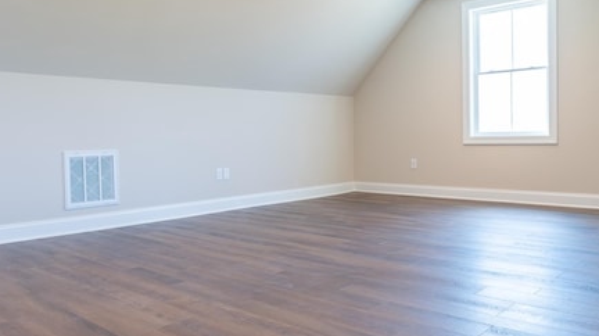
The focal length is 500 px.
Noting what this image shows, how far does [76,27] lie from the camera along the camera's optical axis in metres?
3.96

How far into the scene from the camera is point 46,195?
4243 millimetres

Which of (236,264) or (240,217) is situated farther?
(240,217)

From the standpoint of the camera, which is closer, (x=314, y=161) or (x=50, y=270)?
(x=50, y=270)

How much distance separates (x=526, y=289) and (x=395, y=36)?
461 centimetres

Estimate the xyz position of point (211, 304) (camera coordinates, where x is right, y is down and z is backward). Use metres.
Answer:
(-0.42, 0.66, -2.45)

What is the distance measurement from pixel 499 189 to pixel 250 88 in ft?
10.3

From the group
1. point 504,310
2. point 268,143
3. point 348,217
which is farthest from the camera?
point 268,143

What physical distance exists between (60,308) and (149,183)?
2.59 meters

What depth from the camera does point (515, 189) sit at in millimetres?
5773

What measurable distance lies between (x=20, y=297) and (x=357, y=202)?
4.12 meters

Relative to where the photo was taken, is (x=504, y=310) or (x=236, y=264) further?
(x=236, y=264)

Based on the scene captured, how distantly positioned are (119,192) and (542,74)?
4647 mm

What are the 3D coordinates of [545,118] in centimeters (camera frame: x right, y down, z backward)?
(273, -55, -559)

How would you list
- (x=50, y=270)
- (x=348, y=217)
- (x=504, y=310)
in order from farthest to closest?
(x=348, y=217) > (x=50, y=270) > (x=504, y=310)

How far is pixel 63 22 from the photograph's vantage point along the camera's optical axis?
12.7 ft

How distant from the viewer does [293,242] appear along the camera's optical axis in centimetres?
385

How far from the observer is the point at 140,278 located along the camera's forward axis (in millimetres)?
2933

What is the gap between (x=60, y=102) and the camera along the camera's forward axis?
4301 millimetres

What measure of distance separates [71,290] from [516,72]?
5.12 metres

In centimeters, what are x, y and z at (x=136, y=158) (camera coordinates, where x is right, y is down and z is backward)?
(-156, -9, -483)

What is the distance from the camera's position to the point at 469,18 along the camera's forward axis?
596 centimetres

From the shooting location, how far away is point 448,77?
6185mm
